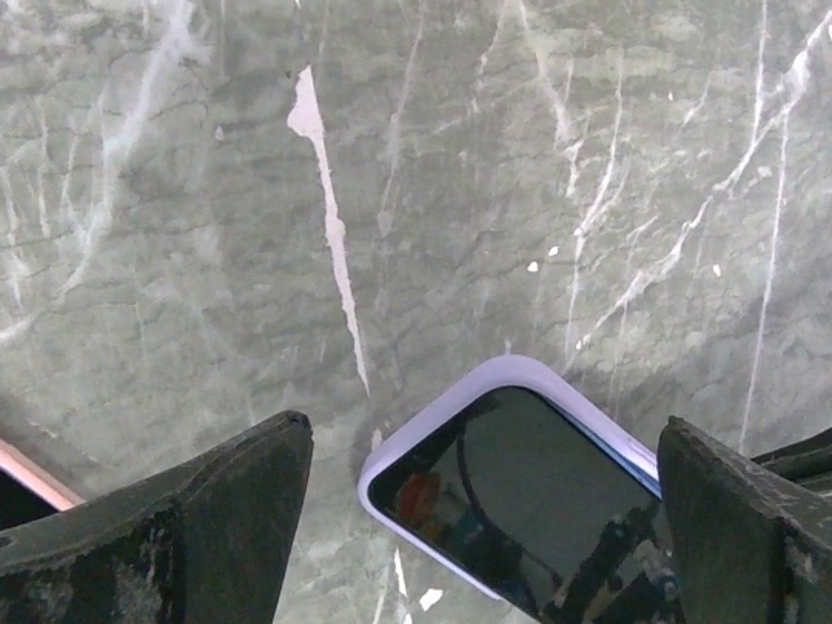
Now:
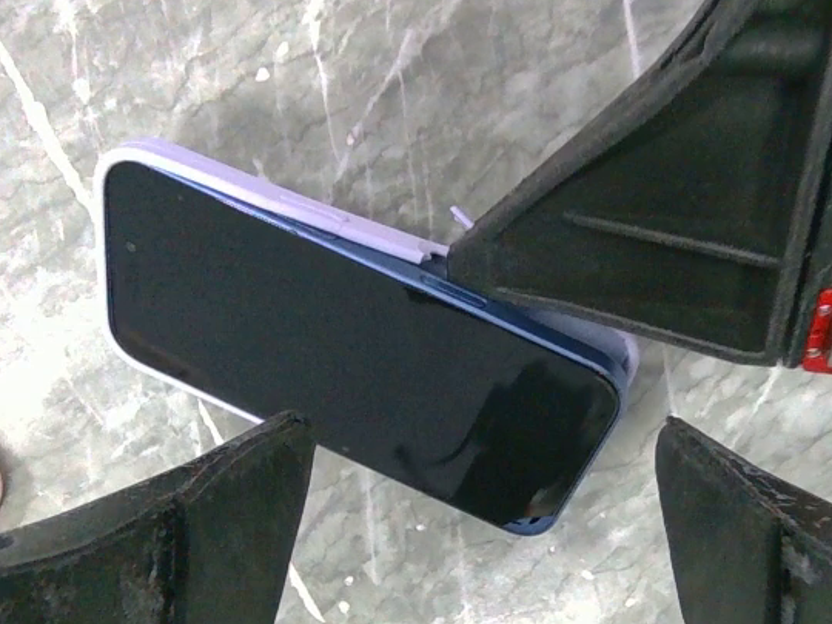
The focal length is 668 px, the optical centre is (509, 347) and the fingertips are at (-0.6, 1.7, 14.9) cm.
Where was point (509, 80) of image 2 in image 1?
[688, 335]
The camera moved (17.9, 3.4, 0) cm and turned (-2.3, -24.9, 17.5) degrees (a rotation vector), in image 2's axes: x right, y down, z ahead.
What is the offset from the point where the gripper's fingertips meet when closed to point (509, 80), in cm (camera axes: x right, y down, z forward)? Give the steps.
Same point in image 1: (688, 335)
Lens distortion: small
With the camera's turn undone = (688, 335) rotated by (2.3, 24.9, -17.5) degrees = (1042, 182)
Parallax in x = 1042 - 509 = 533 px
Pixels from centre = 1042 - 509 = 533 px
Depth = (focal length · move right - pixels from centre · move ahead) / parallax = (668 · 17.9 - 533 · 0) / 533 = (11957.2 - 0) / 533 = 11957.2 / 533 = 22.4 cm
Right of the camera = (x - centre x) · depth / focal length = (509 - 509) · 22.4 / 668 = 0.0 cm
Down from the camera = (y - centre y) · depth / focal length = (80 - 347) · 22.4 / 668 = -9.0 cm
Offset = (right, down, depth) - fingertips = (0.0, -9.0, 22.4) - (-0.6, 1.7, 14.9) = (0.6, -10.7, 7.5) cm
If I closed now, would that point be between the fingertips? no
